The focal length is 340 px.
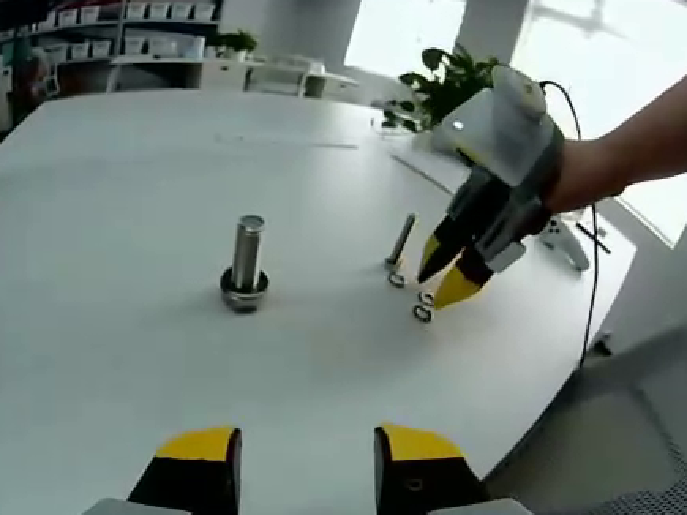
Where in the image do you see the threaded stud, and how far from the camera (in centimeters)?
(245, 256), 21.6 centimeters

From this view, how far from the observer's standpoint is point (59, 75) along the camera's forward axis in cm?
290.6

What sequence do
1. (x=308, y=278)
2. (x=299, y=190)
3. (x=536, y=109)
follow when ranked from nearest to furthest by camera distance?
(x=536, y=109) → (x=308, y=278) → (x=299, y=190)

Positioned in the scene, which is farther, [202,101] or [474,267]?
[202,101]

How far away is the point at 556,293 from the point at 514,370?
240mm

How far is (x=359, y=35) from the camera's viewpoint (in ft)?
13.029

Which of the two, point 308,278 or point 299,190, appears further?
point 299,190

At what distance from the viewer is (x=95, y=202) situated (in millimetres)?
293

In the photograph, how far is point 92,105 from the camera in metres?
0.629

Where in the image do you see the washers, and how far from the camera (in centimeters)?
[425, 310], 29.9 centimeters

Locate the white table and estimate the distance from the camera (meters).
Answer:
(93, 310), 0.189 meters

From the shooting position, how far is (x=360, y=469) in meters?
0.163

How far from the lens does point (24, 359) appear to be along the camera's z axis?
13.5cm

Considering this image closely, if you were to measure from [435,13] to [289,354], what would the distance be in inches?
191.22

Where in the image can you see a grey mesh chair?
(668, 512)

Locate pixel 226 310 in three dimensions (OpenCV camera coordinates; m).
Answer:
(-0.085, 0.038, 0.232)

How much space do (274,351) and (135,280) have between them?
12.6cm

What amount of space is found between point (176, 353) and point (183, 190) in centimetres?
23.6

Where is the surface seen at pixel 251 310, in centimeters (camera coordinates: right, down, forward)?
(-6.8, 3.9, 23.9)

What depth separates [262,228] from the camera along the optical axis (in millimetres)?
212

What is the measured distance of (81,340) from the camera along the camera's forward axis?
0.546 ft
